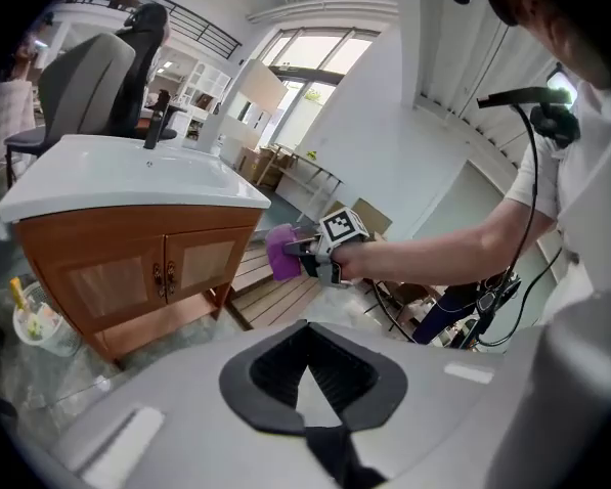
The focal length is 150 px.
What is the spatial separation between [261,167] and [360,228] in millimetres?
2584

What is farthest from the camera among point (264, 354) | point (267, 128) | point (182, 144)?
point (267, 128)

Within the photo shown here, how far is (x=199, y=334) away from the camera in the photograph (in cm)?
69.2

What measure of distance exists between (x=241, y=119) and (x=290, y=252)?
11.924 ft

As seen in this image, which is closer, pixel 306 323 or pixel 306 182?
pixel 306 323

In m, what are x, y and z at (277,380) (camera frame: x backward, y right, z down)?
(-0.069, -0.016, 0.076)

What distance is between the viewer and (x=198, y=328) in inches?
27.96

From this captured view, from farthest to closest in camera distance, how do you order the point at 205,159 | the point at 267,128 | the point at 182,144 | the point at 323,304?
the point at 267,128 > the point at 182,144 > the point at 323,304 > the point at 205,159

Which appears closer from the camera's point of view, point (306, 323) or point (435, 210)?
point (306, 323)

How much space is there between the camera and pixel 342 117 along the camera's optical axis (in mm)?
2276

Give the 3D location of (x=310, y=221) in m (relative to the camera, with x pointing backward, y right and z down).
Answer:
(-2.517, 0.084, -0.380)

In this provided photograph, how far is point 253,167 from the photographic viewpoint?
7.693 feet

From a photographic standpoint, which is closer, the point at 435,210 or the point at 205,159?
the point at 205,159

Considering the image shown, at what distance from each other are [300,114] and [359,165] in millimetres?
2049

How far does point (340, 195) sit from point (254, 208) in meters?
2.328

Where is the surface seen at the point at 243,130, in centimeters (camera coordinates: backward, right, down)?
(-269.0, -130.4, -239.6)

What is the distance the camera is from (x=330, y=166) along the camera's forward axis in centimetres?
253.2

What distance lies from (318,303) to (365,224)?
157.1 centimetres

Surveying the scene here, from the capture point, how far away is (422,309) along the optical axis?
6.743 ft

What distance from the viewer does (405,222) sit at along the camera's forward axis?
2185 millimetres

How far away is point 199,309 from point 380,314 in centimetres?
213.4

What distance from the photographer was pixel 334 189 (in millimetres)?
2301

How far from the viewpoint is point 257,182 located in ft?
8.255
